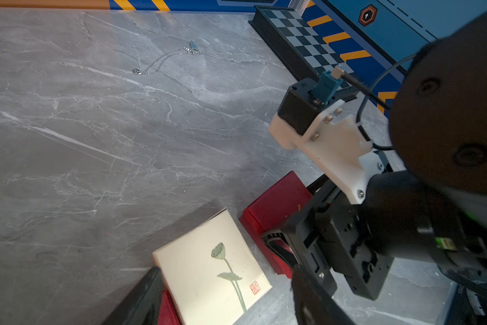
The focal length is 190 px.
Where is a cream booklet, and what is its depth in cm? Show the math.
Position in the image: (214, 278)
Edge pixels: (174, 301), (253, 256)
Span in pixels = √((253 - 174)² + (301 - 256)²) = 91 px
Physical span ≈ 8.4 cm
Distance from the camera = focal length × physical span / span in pixels = 190 × 8.4 / 91 = 17.5 cm
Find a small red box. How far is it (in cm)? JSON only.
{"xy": [274, 203], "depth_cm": 23.8}
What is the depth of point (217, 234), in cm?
20.7
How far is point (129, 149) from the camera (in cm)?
26.0
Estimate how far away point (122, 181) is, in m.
0.239
